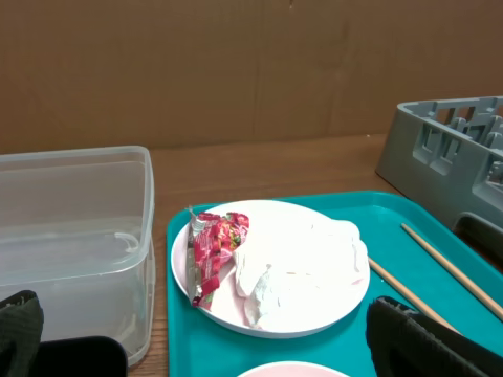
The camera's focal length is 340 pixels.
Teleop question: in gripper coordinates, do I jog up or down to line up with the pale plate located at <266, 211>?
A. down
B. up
A
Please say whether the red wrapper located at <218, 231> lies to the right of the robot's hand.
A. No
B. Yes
B
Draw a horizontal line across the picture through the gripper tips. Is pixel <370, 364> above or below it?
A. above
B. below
B
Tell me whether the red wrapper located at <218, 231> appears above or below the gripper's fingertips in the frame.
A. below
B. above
B
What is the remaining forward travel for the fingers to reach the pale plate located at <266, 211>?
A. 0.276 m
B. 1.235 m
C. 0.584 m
A
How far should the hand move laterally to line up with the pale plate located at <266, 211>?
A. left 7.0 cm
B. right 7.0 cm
B
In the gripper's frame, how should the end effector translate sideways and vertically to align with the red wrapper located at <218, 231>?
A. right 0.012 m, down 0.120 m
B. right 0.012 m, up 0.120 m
A
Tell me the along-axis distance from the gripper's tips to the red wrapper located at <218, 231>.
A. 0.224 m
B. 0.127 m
A
